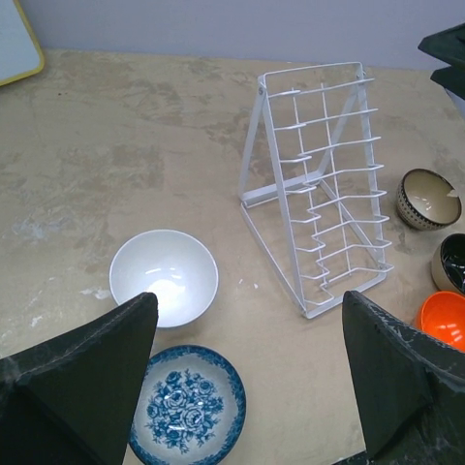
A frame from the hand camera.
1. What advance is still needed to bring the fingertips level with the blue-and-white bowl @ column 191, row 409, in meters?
0.055 m
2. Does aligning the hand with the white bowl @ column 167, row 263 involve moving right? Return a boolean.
False
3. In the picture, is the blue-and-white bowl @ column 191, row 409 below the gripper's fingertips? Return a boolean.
True
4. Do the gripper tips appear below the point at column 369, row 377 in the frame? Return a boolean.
False
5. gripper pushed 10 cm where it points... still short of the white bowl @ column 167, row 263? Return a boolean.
True
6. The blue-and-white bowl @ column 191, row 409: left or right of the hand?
Left
